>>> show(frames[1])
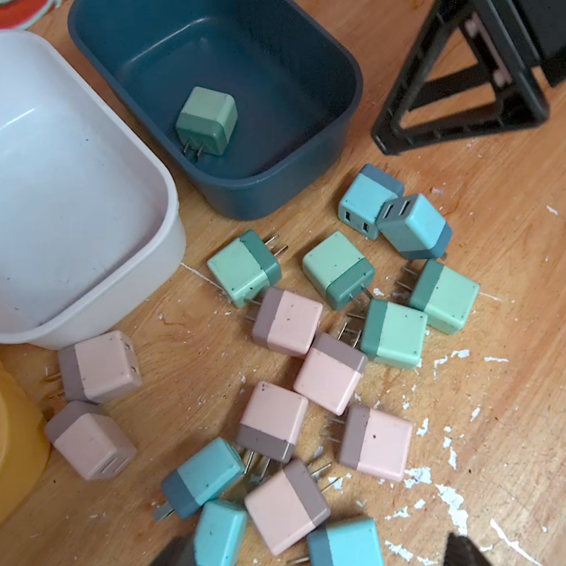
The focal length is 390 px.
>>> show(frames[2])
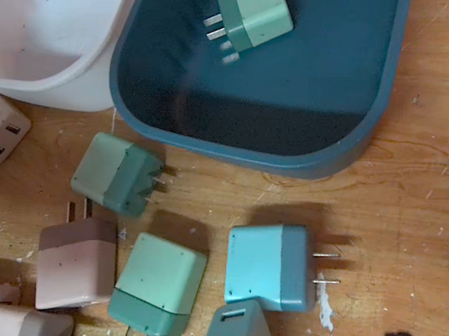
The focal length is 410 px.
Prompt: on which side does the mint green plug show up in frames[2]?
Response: left

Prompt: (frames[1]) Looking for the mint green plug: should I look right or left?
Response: right

